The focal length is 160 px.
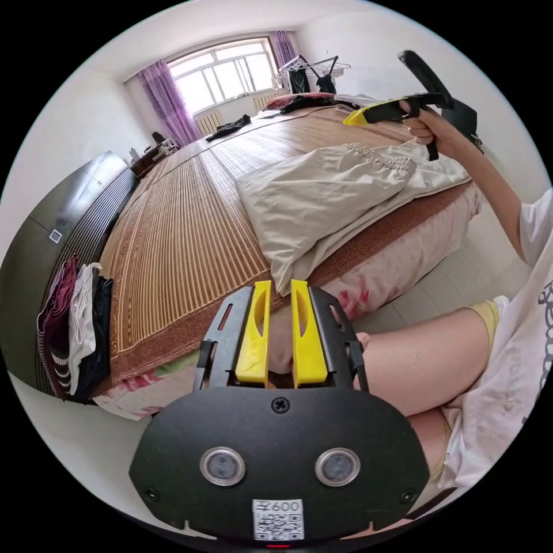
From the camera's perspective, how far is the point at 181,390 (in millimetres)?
356

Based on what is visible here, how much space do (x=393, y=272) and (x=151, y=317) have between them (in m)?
0.708

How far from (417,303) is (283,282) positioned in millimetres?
1279

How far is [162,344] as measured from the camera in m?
0.352

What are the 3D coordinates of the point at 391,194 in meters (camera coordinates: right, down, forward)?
(0.332, -0.256, 0.361)

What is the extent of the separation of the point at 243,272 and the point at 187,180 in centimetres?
92.7

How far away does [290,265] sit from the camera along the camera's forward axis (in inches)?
13.82

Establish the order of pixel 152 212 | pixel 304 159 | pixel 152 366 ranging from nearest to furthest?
1. pixel 152 366
2. pixel 304 159
3. pixel 152 212

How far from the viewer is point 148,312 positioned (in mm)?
415

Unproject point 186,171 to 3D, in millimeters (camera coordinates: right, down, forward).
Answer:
(-720, -867, 966)

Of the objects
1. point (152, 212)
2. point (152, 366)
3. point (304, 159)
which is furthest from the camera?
point (152, 212)

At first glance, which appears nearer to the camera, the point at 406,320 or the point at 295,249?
the point at 295,249

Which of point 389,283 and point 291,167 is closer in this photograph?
point 389,283

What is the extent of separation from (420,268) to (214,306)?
0.620 meters

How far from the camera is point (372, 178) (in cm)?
38.6

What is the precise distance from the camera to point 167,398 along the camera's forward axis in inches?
14.36

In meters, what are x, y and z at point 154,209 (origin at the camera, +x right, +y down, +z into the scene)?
(-0.789, -0.462, 0.782)

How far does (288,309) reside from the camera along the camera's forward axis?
1.138ft

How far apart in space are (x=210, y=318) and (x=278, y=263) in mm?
209

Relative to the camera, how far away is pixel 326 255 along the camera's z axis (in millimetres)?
357

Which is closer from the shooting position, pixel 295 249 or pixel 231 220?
pixel 295 249

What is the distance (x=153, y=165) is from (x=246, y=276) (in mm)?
3600

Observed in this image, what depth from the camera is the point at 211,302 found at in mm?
387
